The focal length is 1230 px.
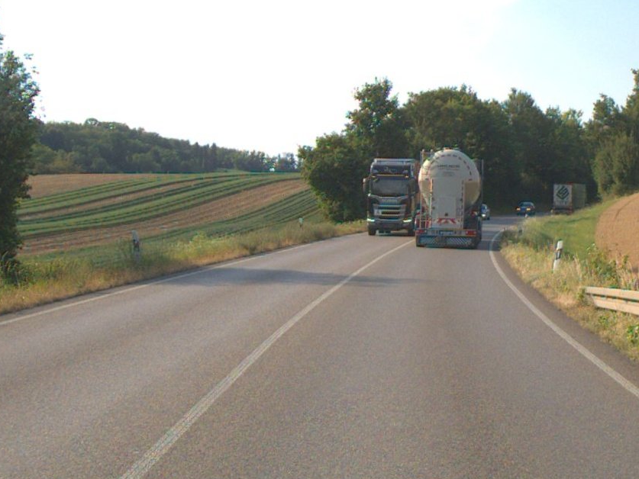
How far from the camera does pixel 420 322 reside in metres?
17.2

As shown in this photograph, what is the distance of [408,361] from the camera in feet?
41.2

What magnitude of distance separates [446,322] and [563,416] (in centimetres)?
774

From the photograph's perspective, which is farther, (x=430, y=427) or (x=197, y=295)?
(x=197, y=295)

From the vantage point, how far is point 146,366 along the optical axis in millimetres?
12070

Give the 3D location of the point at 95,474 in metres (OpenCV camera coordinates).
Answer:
(-1.28, 1.28, 7.21)

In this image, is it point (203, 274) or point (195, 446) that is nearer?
point (195, 446)

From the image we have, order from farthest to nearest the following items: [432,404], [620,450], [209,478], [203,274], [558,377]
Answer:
[203,274] → [558,377] → [432,404] → [620,450] → [209,478]

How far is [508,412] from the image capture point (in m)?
9.48

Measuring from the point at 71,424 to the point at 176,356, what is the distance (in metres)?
4.01

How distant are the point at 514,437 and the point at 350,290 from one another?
48.2 ft

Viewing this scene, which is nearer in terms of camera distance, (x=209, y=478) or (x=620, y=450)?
(x=209, y=478)

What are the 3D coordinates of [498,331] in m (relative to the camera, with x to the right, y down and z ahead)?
(2.31, 1.14, 15.90)

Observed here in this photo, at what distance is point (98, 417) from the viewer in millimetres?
9189

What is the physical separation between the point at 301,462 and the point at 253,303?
12.6 m

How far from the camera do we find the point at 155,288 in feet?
77.5

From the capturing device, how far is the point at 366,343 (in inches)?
565

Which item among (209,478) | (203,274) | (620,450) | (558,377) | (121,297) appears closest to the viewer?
(209,478)

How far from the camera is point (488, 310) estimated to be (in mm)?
19372

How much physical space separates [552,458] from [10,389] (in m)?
4.94

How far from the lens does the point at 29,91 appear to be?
3113 cm

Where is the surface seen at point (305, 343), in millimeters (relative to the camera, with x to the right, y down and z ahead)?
(-153, 1140, 14272)

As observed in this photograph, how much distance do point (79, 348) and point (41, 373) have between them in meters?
1.91
